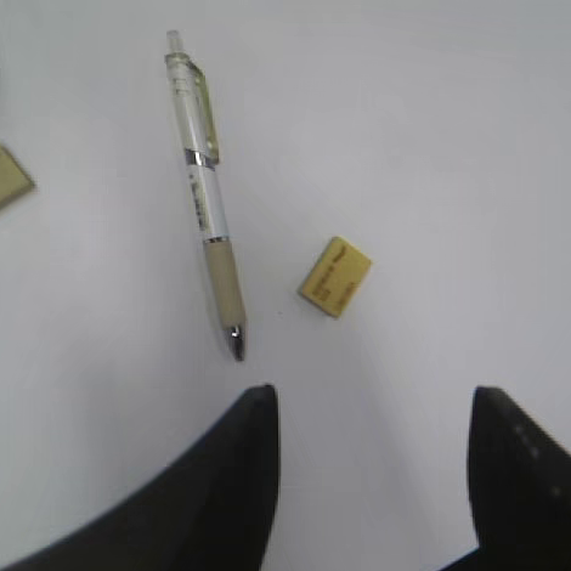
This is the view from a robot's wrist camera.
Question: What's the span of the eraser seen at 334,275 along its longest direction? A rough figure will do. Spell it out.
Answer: three centimetres

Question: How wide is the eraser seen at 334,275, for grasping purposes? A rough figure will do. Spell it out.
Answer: two centimetres

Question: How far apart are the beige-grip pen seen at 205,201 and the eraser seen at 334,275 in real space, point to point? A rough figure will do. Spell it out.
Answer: six centimetres

